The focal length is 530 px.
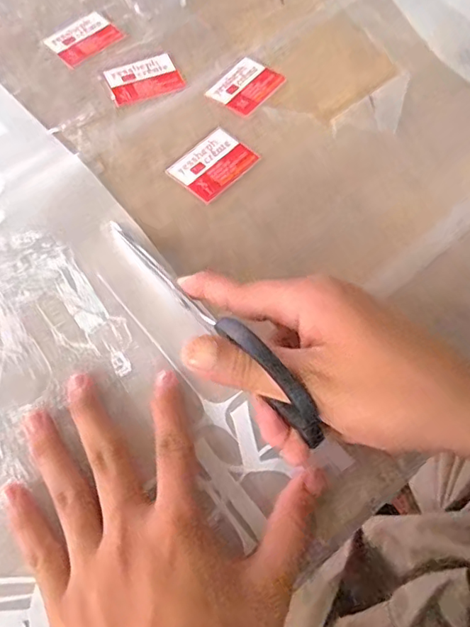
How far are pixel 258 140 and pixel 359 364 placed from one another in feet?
0.679

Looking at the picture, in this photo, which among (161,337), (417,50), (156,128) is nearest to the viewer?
(161,337)

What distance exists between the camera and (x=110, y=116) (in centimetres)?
37.4

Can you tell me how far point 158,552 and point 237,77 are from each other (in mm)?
325

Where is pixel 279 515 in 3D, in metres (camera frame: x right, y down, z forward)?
(0.021, 0.095, 0.246)

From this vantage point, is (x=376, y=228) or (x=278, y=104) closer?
(x=376, y=228)

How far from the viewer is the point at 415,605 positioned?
16.06 inches

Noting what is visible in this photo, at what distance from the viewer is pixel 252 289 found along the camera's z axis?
25.2 cm

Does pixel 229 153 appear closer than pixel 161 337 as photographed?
No

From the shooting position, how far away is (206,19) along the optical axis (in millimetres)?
422

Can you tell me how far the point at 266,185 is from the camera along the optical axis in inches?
13.73

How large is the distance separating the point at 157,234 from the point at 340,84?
0.185 metres

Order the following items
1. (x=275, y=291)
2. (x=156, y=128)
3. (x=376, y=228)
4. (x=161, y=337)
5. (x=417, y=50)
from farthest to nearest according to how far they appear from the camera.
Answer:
1. (x=417, y=50)
2. (x=156, y=128)
3. (x=376, y=228)
4. (x=161, y=337)
5. (x=275, y=291)

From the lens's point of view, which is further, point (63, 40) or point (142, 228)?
point (63, 40)

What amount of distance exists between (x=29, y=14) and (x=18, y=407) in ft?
1.059

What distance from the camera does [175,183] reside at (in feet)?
1.138

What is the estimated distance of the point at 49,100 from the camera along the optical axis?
37.8 cm

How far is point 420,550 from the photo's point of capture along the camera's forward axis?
43.3 centimetres

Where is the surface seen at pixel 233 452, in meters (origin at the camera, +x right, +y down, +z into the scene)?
(-0.001, 0.072, 0.272)

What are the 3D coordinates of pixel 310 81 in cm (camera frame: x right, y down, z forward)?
(5.6, -17.0, 39.0)

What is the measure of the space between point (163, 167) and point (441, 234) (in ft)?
0.610

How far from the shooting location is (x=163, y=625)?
204mm

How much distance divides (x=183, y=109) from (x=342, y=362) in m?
0.246
